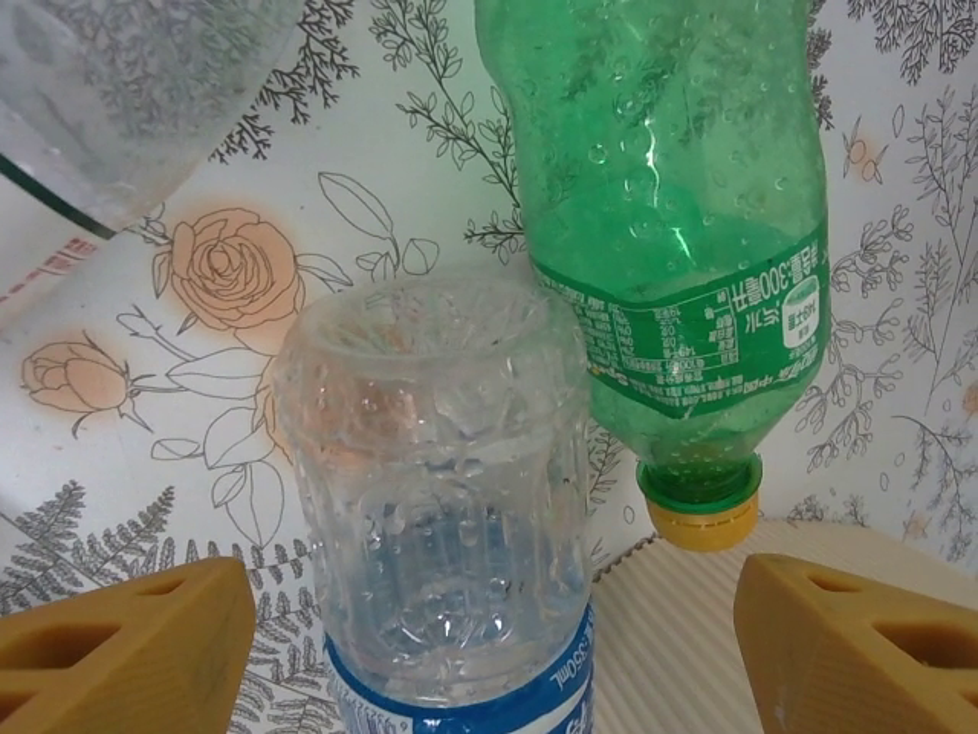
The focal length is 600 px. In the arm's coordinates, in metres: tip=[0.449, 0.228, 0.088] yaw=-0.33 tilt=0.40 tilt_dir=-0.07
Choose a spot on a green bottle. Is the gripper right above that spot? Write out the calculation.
Green bottle: pixel (673, 230)
Spot straight below the gripper: (386, 408)
Offset right in the image: about 0.041 m
Offset up in the image: about 0.050 m
Image right, in the arm's axes = (cos(yaw), sin(yaw)) = (cos(-0.33), sin(-0.33)) = (0.946, -0.324)
Image up, in the arm's axes = (-sin(yaw), cos(yaw)) = (0.324, 0.946)
Move = offset right * image right + offset up * image up = 0.041 * (0.946, -0.324) + 0.050 * (0.324, 0.946) = (0.055, 0.034) m
Target = tip + move = (0.449, 0.228) + (0.055, 0.034) = (0.504, 0.262) m
Length of the move = sqrt(0.055^2 + 0.034^2) = 0.065 m
Lined up (within 0.02 m)? 0.065 >= 0.02, so no
